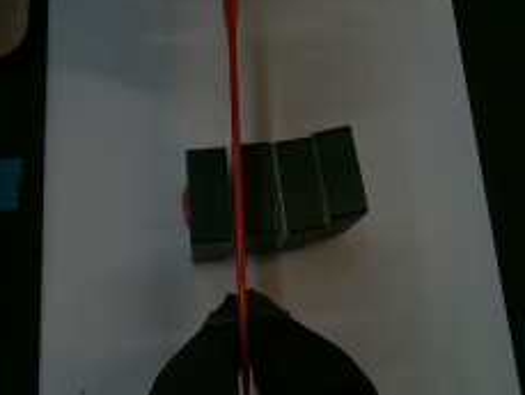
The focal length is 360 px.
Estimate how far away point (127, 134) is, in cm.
22.7
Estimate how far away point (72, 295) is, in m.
0.210
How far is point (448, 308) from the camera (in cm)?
21.4
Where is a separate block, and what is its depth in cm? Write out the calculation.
Pixel: (345, 191)
Opposite edges: (324, 182), (360, 179)
Size in pixels = sqrt((360 - 324)^2 + (182 - 179)^2) = 36 px
Real size: about 1.8 cm
Distance = focal length * real size / size in pixels = 360 * 1.8 / 36 = 18.0 cm
